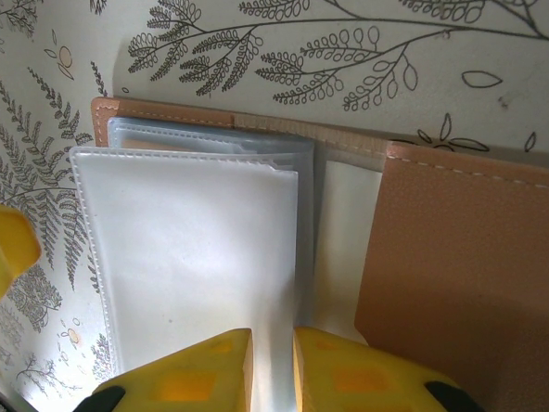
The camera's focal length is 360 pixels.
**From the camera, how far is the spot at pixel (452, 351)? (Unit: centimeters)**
7.6 centimeters

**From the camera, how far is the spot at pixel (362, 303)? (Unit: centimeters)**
7.8 centimeters

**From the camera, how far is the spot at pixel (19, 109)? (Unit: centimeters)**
15.7 centimeters

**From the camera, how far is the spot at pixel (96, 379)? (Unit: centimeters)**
19.4 centimeters

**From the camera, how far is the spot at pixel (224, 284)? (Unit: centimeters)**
9.7 centimeters

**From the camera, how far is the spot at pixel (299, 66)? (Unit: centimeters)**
8.5 centimeters

